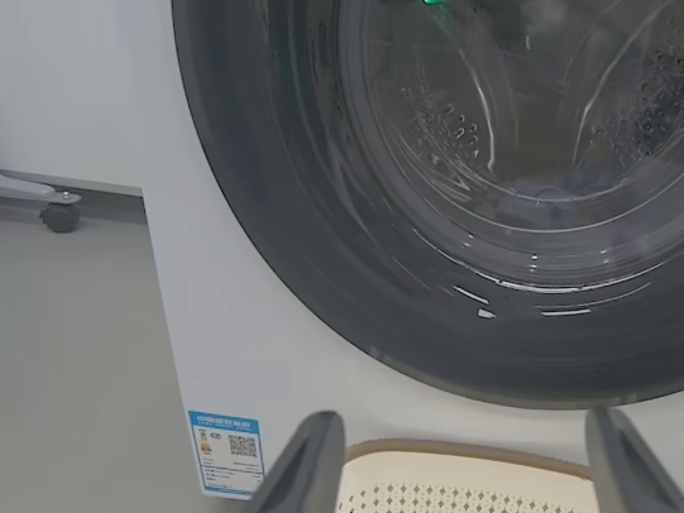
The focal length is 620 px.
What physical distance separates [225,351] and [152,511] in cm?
23.1

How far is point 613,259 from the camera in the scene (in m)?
0.45

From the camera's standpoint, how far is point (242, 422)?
572mm

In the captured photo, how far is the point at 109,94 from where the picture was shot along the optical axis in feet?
3.71

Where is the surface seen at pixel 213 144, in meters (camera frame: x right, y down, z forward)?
(-0.080, -0.069, 0.436)

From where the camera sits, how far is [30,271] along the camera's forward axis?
1.13 m

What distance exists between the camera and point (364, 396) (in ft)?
1.73

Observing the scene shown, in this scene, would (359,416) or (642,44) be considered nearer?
(642,44)

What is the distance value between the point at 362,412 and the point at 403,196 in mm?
194

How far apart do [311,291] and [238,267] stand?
7.2cm

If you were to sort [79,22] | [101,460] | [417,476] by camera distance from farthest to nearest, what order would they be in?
[79,22], [101,460], [417,476]

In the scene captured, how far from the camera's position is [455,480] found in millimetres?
528

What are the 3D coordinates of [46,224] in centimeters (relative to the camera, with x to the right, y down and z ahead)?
(-53.9, -5.1, 127.2)

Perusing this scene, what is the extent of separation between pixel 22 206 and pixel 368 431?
0.99m

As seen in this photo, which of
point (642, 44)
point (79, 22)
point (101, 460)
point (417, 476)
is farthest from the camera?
point (79, 22)

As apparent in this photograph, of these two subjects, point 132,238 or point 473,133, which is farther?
point 132,238

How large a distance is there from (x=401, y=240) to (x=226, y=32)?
0.557 ft

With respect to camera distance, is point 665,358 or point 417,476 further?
point 417,476

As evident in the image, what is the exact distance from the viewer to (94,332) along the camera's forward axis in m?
0.95

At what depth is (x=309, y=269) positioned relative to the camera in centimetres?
45.7

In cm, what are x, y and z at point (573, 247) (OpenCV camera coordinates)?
(17.4, -0.8, 45.5)

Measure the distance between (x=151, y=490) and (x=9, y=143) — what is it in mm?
800

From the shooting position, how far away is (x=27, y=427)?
76.4cm
